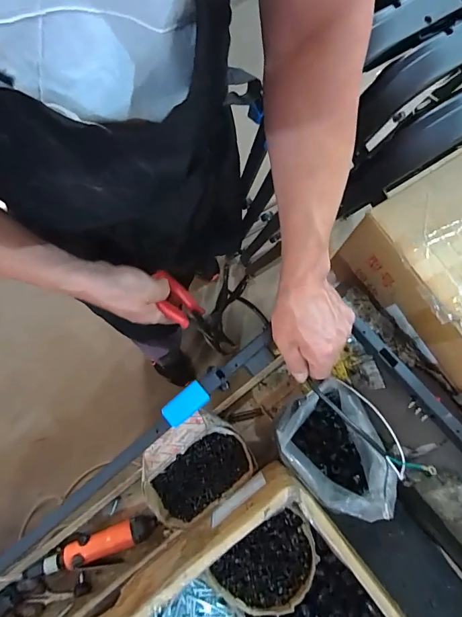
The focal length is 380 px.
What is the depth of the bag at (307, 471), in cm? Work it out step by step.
Edge pixels: (322, 382), (392, 519)
Physical size across the line of sight ~ 23.1 cm
Size in pixels = sqrt((392 - 322)**2 + (519 - 382)**2) = 154 px
Distance = focal length * physical size / size in pixels = 380 * 23.1 / 154 = 57.0 cm
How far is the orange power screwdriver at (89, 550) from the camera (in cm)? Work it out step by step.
Edge pixels: (22, 576), (156, 521)
Physical size across the line of sight ~ 25.1 cm
Size in pixels = sqrt((156 - 22)**2 + (576 - 521)**2) = 145 px
Distance = focal length * physical size / size in pixels = 380 * 25.1 / 145 = 65.8 cm
